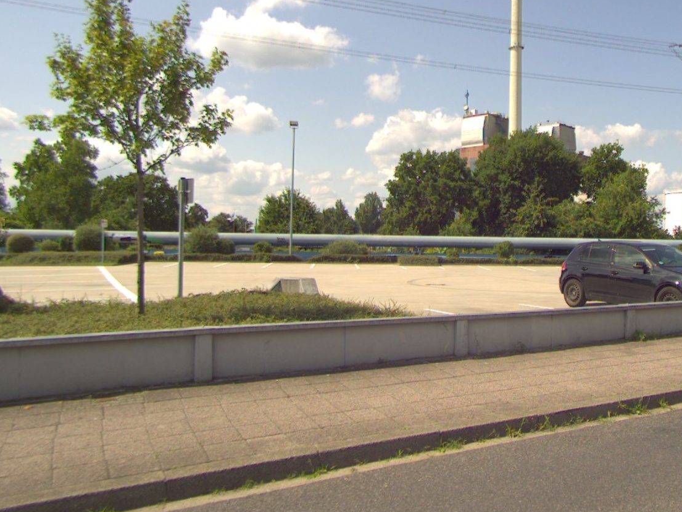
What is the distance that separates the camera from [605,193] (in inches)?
2074

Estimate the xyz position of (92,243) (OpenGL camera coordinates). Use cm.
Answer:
(-1278, 65, -3367)

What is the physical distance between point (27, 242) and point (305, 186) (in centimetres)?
3970

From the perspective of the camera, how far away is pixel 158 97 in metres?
7.35

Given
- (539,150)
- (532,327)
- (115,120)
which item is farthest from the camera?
(539,150)

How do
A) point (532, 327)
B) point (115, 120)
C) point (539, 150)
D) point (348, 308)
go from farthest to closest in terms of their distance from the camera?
1. point (539, 150)
2. point (532, 327)
3. point (115, 120)
4. point (348, 308)

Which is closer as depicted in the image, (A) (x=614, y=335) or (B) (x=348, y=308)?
(B) (x=348, y=308)

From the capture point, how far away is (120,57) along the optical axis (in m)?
7.08

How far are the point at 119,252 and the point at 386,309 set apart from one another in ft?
84.5

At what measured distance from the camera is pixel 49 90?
719cm

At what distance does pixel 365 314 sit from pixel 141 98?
3362 millimetres

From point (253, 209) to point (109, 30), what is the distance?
64249mm

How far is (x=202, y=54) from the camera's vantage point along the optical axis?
24.8 ft

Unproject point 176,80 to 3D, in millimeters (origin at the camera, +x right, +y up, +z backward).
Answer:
(-2039, 2124, -7895)

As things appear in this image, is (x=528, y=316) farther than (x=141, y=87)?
Yes

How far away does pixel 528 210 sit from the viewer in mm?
53173

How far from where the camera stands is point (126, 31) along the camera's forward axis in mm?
6725

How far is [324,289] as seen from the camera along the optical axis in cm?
750

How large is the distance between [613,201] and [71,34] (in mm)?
53350

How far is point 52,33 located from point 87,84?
24.5 inches

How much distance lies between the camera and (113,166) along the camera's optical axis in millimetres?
82830

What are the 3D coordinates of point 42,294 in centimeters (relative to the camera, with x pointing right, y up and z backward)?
(-326, -40, -722)
